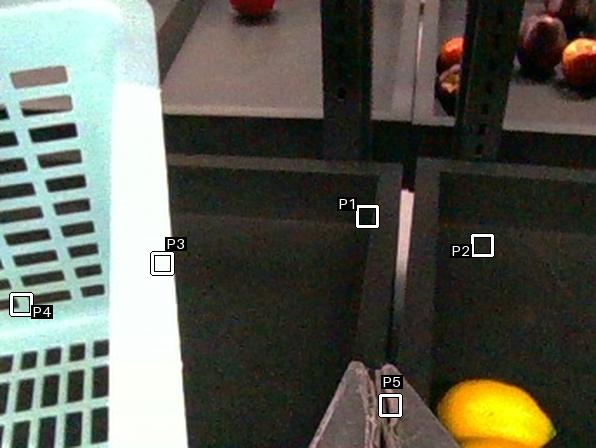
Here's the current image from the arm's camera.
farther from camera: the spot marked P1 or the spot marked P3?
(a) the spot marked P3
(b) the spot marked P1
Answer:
b
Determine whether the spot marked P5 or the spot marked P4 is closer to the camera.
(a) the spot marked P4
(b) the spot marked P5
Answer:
b
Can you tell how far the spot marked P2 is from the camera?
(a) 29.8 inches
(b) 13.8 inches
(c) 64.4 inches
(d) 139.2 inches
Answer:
a
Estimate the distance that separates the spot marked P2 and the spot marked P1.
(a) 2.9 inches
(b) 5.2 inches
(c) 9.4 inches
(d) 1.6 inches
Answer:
b
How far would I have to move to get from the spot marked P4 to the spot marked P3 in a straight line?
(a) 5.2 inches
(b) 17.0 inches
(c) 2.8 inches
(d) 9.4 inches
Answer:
d
